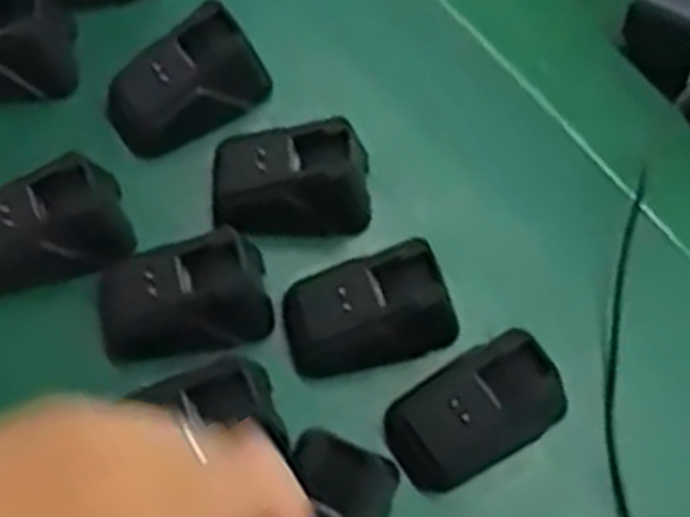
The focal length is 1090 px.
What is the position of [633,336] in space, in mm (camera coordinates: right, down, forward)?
(121, 33, 463)

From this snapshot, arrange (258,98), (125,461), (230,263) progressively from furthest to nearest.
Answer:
(258,98) > (230,263) > (125,461)

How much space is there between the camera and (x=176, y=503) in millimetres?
274

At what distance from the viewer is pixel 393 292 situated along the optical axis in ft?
1.43

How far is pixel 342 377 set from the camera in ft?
1.51

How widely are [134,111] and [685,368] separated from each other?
26.0cm

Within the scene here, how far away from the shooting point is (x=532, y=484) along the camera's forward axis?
445 millimetres

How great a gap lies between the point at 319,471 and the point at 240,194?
126mm

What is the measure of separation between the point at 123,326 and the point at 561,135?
0.22m

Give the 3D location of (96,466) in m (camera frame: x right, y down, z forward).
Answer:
(-0.064, 0.054, 0.277)

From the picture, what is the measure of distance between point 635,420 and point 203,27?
0.25 metres

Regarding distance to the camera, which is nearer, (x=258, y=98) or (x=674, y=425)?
(x=674, y=425)

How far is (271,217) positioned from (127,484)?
0.21 metres

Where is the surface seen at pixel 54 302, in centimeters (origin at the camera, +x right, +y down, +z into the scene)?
(-12.6, 1.9, 46.3)

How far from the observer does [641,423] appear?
0.45 meters

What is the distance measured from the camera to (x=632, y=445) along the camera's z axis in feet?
1.47

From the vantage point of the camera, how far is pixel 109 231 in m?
0.44

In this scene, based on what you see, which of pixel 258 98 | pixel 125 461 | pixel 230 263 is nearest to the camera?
pixel 125 461

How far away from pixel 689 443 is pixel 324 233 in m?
0.17

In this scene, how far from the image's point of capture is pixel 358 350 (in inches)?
17.65

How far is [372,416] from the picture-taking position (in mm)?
451

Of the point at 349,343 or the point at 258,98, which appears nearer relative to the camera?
the point at 349,343

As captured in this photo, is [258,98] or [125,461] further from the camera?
[258,98]
